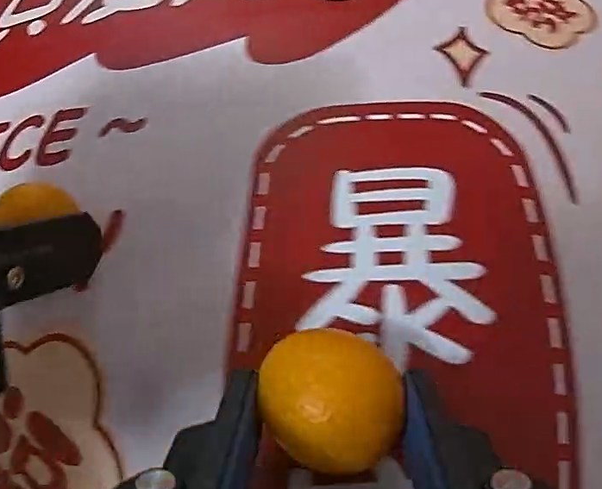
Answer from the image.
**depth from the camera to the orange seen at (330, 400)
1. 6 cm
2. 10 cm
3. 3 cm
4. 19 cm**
2

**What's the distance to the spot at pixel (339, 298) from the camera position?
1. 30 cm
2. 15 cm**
2

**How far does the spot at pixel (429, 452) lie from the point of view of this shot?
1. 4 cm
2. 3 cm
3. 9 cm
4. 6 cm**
3

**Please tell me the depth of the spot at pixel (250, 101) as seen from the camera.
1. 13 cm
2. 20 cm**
2

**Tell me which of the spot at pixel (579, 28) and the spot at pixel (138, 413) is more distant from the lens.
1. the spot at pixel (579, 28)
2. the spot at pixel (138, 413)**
1

